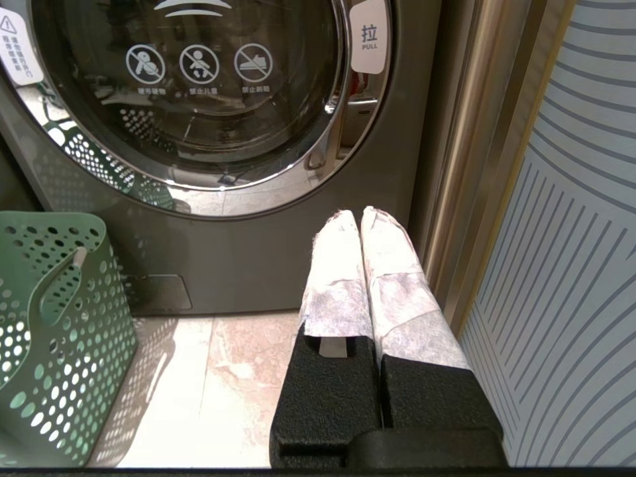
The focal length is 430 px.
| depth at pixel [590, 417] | 11 inches. |
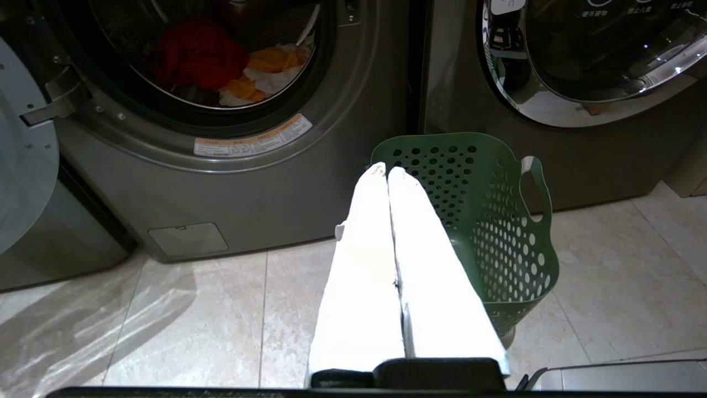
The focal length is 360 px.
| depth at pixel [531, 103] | 27 inches. |
